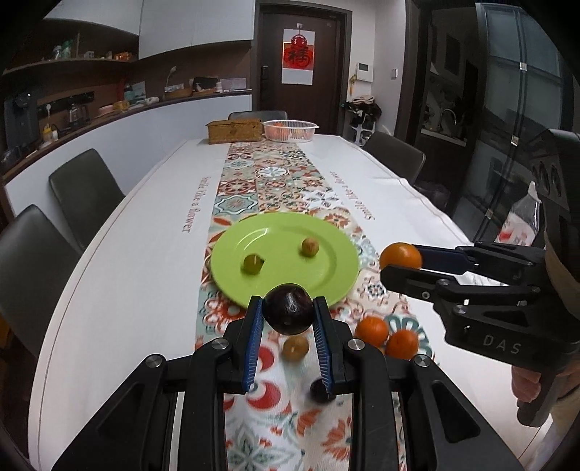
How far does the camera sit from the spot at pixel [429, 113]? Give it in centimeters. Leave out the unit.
193.6
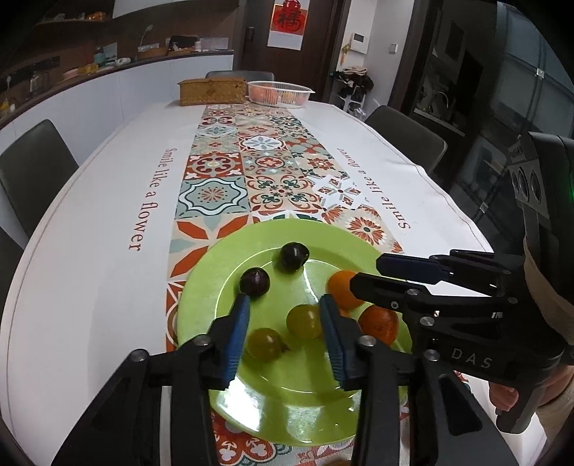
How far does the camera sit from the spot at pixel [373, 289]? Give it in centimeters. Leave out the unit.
13.0
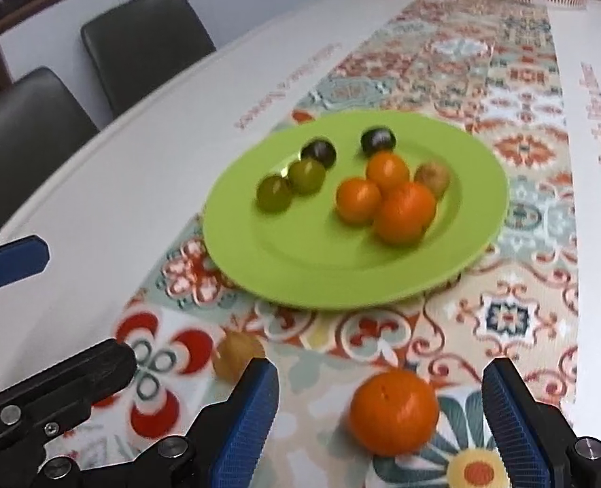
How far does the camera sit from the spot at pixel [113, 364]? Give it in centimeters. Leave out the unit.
12.2
